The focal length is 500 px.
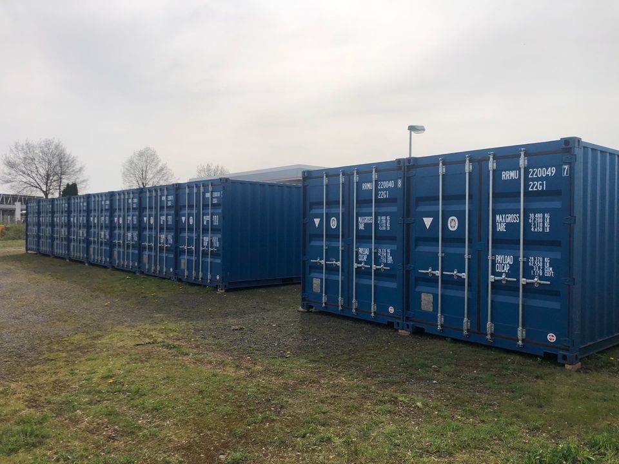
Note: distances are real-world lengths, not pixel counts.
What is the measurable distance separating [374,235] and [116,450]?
18.6 ft

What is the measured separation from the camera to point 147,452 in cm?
416

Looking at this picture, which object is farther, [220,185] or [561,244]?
[220,185]

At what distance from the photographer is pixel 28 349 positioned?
7480 millimetres

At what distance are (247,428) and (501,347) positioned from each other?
4.08 meters

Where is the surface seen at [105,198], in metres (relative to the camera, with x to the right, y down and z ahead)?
(-7.99, -1.33, 19.77)

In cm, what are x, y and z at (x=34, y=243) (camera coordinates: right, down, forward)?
(-1539, 63, 2825)

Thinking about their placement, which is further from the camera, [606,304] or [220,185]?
[220,185]

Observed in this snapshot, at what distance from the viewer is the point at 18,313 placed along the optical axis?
10.4 metres

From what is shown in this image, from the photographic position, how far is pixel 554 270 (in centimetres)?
644

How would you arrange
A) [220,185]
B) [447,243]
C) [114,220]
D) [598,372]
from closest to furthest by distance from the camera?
[598,372] → [447,243] → [220,185] → [114,220]

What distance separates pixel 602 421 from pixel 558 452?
1.18 metres

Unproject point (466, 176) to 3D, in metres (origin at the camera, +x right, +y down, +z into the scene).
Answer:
(2.28, -0.81, 7.34)

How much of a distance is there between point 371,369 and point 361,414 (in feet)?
4.95

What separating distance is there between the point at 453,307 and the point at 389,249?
60.3 inches

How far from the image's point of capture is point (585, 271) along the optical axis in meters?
6.57

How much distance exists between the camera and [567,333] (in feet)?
20.7

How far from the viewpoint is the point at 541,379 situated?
5.90 meters

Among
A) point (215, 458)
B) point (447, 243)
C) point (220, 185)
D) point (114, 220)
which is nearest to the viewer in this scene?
point (215, 458)

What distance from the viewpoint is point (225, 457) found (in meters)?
4.07

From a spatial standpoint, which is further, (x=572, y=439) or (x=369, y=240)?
(x=369, y=240)

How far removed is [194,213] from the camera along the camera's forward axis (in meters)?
14.4

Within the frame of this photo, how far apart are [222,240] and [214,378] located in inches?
294
